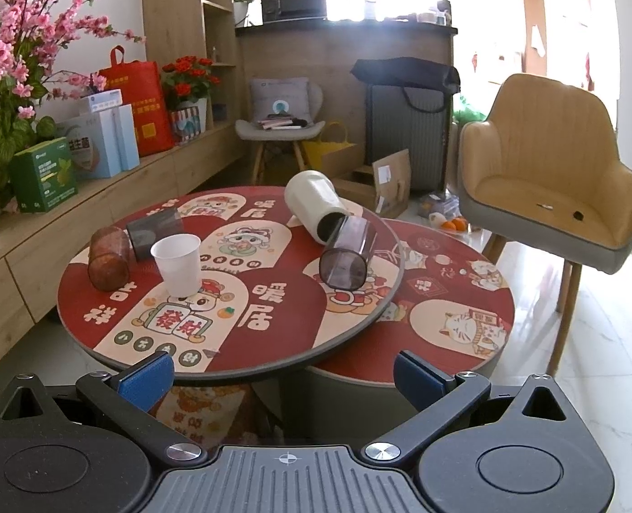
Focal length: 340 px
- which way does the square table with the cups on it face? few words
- It's round, not square.
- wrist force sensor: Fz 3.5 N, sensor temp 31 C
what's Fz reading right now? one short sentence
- Fz is reading 3.5 N.
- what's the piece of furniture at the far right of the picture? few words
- A tan chair with wooden legs
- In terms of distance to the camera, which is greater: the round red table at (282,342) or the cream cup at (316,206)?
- The cream cup.
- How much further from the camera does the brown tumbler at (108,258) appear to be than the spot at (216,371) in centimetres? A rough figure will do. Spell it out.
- Nine centimetres.
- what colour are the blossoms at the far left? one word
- Pink
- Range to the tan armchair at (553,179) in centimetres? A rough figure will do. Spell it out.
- Eighty-nine centimetres.
